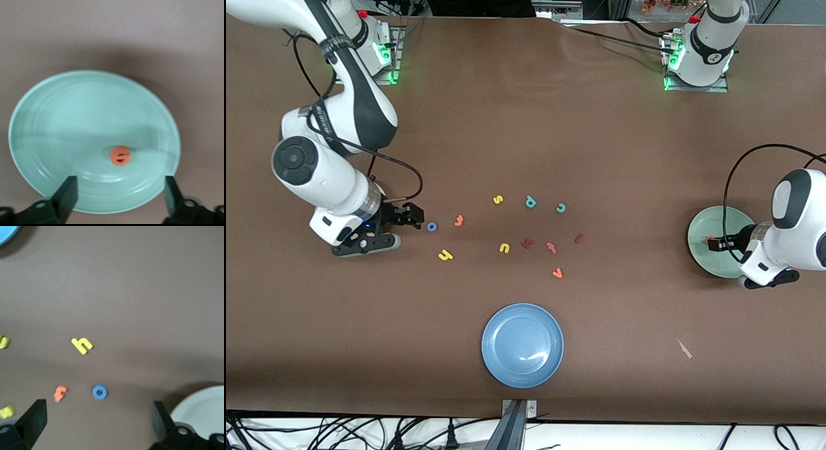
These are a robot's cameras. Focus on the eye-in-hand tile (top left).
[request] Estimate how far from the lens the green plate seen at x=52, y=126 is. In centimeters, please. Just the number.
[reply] 21.5
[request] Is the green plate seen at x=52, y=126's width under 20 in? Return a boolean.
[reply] true
